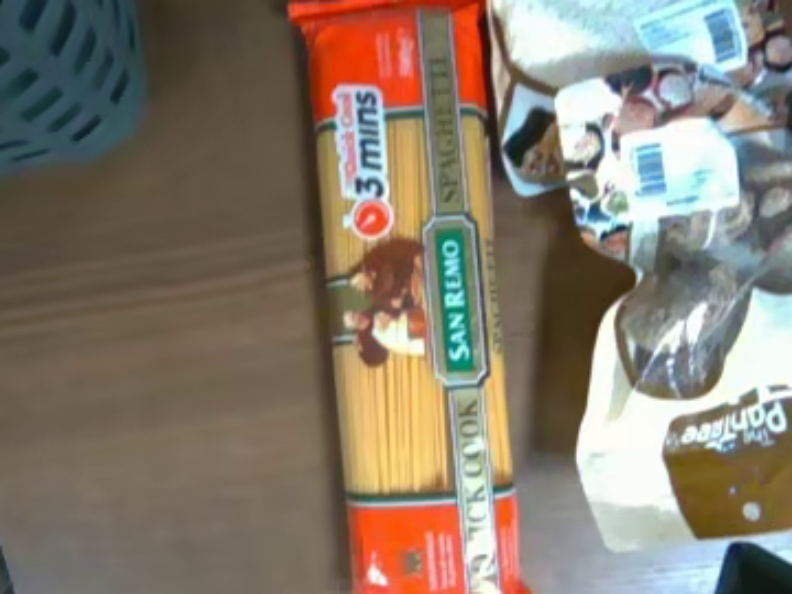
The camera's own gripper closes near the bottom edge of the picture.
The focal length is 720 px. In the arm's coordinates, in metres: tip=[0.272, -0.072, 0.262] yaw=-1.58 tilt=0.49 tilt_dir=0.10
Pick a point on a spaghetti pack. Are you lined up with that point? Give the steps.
Spaghetti pack: pixel (394, 40)
Spot straight below the gripper: (396, 421)
Offset right in the image ≈ -0.002 m
Offset up in the image ≈ 0.182 m
Image right, in the arm's axes = (cos(yaw), sin(yaw)) = (cos(-1.58), sin(-1.58)) = (-0.009, -1.000)
Image up, in the arm's axes = (-sin(yaw), cos(yaw)) = (1.000, -0.009)
Move = offset right × image right + offset up × image up = -0.002 × (-0.009, -1.000) + 0.182 × (1.000, -0.009) = (0.182, 0.000) m
Target = tip + move = (0.272, -0.072) + (0.182, 0.000) = (0.454, -0.072) m
Length of the move = √(0.182² + 0.000²) = 0.182 m
Lined up (within 0.02 m)? 0.182 ≥ 0.02, so no
